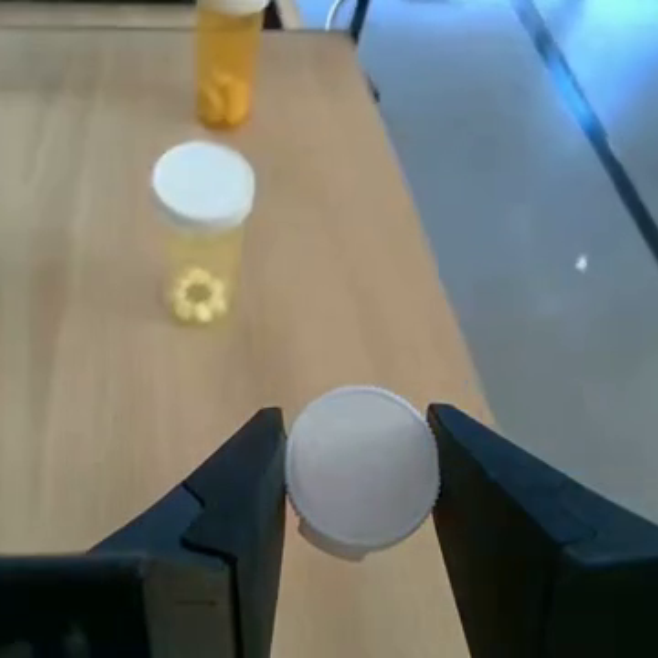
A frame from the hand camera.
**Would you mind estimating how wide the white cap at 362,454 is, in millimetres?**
24 millimetres.

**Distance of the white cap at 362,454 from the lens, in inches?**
3.8 inches.

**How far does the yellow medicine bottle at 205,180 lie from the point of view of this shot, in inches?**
6.0 inches.

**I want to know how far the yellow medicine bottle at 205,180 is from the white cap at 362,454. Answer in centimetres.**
8.9 centimetres.

